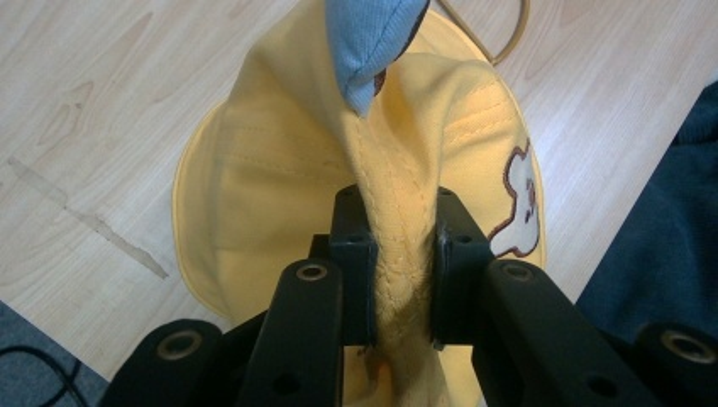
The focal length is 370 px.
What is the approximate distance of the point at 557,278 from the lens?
0.934ft

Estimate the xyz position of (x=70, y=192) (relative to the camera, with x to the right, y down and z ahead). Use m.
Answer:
(-0.218, -0.009, 0.275)

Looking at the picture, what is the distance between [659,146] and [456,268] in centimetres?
32.4

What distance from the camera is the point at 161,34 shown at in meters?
0.294

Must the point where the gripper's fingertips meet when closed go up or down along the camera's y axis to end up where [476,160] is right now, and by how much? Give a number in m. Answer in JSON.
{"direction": "up", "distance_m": 0.023}

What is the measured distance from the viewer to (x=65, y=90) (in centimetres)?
28.5

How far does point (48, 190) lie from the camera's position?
0.275 metres

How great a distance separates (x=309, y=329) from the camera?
5.9cm

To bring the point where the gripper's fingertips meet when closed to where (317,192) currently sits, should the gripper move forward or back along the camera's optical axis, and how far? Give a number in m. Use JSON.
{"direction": "forward", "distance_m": 0.019}

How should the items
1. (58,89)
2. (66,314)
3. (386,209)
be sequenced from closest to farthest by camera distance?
(386,209) → (66,314) → (58,89)

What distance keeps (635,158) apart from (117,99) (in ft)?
1.375

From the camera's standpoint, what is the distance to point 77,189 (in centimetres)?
27.6

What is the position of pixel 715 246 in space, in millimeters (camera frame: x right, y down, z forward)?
(305, 37, 313)

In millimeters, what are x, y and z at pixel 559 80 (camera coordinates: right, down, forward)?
(167, -103, 304)

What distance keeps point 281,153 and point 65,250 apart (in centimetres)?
23.9

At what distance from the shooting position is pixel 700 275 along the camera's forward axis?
12.24 inches

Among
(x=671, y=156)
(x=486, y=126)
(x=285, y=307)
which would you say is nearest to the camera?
(x=285, y=307)

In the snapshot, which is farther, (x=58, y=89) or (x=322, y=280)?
(x=58, y=89)

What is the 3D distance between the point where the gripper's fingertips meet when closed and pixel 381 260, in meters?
0.031

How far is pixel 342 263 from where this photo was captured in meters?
0.080

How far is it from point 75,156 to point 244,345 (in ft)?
0.966

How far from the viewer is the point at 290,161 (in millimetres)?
134

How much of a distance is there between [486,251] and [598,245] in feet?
0.873

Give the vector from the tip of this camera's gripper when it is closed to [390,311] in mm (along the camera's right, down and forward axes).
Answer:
(-2, 17, -30)

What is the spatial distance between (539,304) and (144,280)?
0.924 ft

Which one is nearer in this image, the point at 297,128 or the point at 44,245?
the point at 297,128

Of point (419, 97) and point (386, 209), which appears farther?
point (419, 97)
